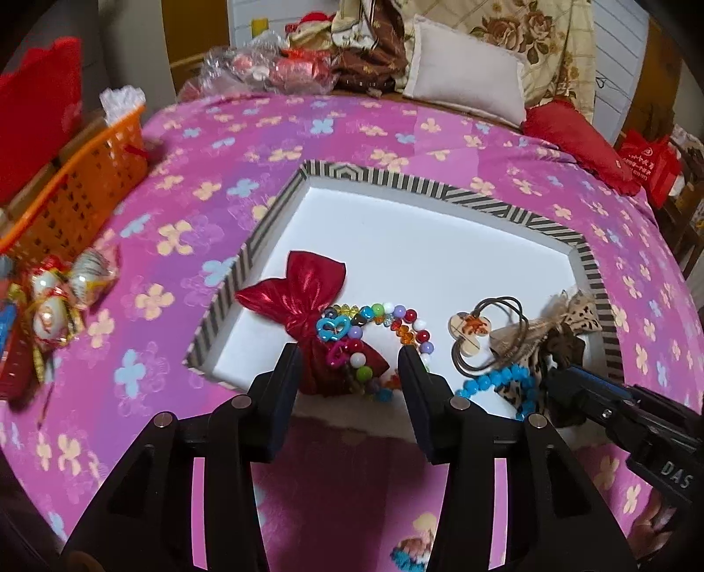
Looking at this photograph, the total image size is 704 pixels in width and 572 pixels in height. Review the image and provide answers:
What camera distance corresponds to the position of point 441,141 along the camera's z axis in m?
0.384

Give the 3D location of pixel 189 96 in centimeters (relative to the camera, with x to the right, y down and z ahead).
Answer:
(-49.1, -59.5, 57.4)

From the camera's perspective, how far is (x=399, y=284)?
0.712 feet

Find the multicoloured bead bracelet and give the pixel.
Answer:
[378,327]

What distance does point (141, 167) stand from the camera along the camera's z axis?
30.6cm

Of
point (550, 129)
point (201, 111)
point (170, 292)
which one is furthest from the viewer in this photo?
point (550, 129)

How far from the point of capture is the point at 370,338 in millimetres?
190

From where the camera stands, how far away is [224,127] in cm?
40.5

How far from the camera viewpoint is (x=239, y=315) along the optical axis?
0.194m

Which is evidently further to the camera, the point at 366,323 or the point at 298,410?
the point at 366,323

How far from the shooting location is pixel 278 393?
84 millimetres

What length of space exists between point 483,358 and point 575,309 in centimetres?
10.1

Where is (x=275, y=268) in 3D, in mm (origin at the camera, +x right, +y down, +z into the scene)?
(-61, -17, 222)

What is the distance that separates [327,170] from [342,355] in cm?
19.3

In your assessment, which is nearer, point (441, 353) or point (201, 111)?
point (441, 353)

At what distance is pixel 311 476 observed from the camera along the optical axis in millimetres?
137

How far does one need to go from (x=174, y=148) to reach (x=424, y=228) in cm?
44.0

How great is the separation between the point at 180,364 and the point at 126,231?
0.693ft
